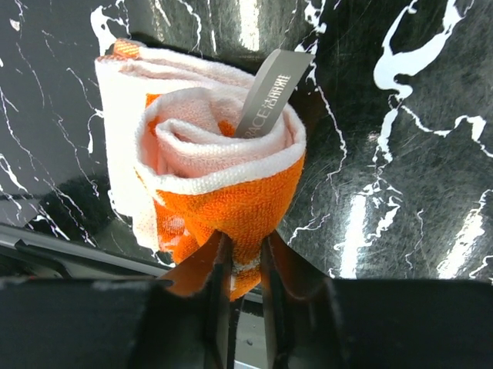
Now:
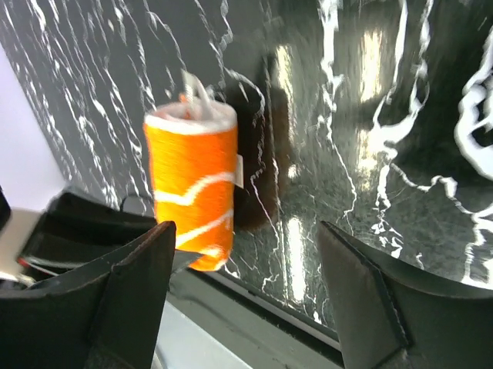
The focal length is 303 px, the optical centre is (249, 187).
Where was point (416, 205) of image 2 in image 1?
[427, 155]
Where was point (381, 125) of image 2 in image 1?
[394, 51]
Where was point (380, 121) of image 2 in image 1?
[393, 46]
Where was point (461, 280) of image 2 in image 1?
[466, 229]
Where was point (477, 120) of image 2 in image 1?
out of view
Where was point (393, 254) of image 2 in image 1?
[388, 214]
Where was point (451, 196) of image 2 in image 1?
[476, 139]
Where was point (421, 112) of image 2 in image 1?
[459, 27]
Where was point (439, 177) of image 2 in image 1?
[464, 118]
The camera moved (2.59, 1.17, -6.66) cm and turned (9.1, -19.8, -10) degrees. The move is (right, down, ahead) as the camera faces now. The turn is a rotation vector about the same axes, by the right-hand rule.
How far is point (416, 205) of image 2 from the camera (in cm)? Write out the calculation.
Match in image 1: (427, 155)
Lens distortion: small
With the camera's turn undone = (427, 155) rotated by (-9.1, 19.8, 10) degrees = (614, 255)
Parallax in x = 614 - 416 = 198 px
Pixels from centre = 614 - 249 = 365 px
Depth = (focal length * move right - pixels from centre * move ahead) / parallax = (303 * 2.59 - 365 * (-6.66)) / 198 = (784.77 - (-2430.9)) / 198 = 3215.67 / 198 = 16.2 cm
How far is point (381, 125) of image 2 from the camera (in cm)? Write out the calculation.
Match in image 1: (394, 51)
Lens distortion: small
With the camera's turn undone = (394, 51) rotated by (-9.1, 19.8, 10) degrees = (565, 119)
Parallax in x = 565 - 381 = 184 px
Pixels from centre = 565 - 249 = 316 px
Depth = (focal length * move right - pixels from centre * move ahead) / parallax = (303 * 2.59 - 316 * (-6.66)) / 184 = (784.77 - (-2104.56)) / 184 = 2889.33 / 184 = 15.7 cm
